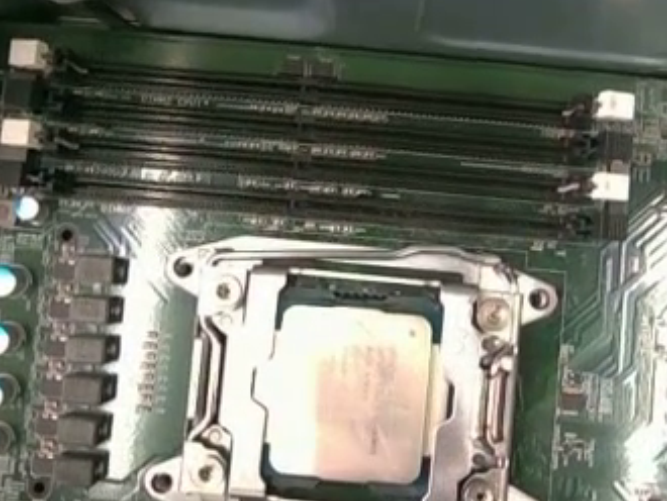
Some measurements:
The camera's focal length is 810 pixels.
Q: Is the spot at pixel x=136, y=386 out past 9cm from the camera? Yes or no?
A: Yes.
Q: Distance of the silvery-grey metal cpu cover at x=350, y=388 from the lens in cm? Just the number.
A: 20.2
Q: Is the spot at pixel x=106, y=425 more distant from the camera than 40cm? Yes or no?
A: No.
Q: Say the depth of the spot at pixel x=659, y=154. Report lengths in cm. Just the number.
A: 21.1
